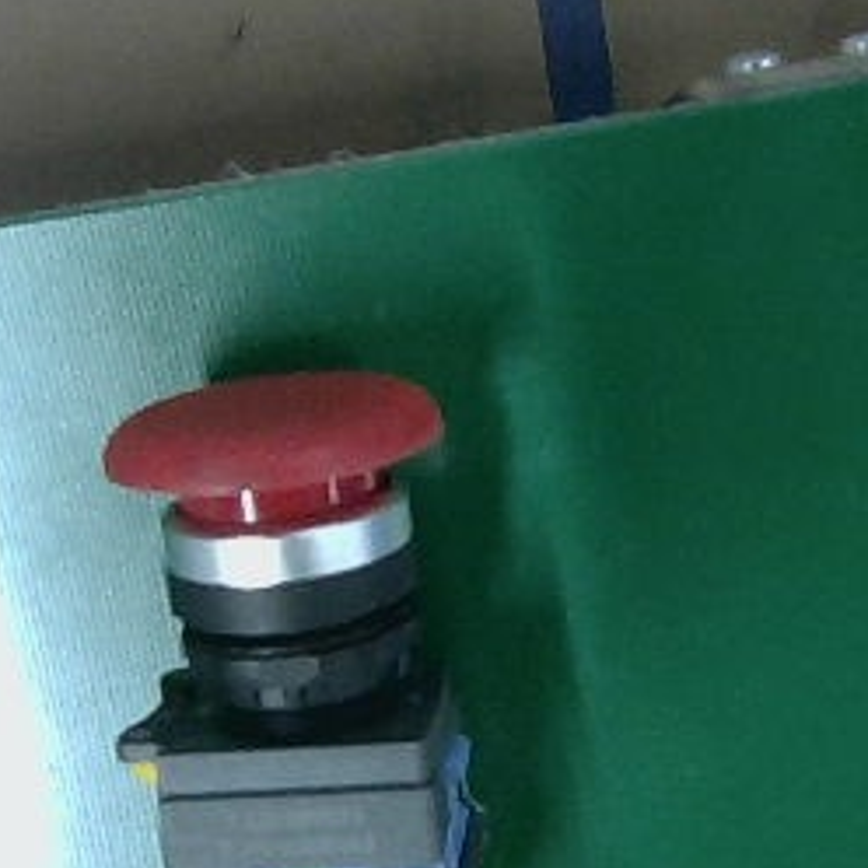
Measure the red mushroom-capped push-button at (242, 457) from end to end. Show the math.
Physical span: about 3.9 cm
Endpoints: (106, 474), (440, 433)
Span in the image = sqrt((440 - 106)^2 + (474 - 433)^2) = 337 px
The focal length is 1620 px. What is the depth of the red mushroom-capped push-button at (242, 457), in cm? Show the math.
Depth = focal length * physical span / span in the image = 1620 * 3.9 / 337 = 18.7 cm
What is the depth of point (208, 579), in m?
0.18
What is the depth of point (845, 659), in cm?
21.0
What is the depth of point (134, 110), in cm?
27.1
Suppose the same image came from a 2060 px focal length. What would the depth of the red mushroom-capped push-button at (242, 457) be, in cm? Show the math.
Depth = focal length * physical span / span in the image = 2060 * 3.9 / 337 = 23.8 cm
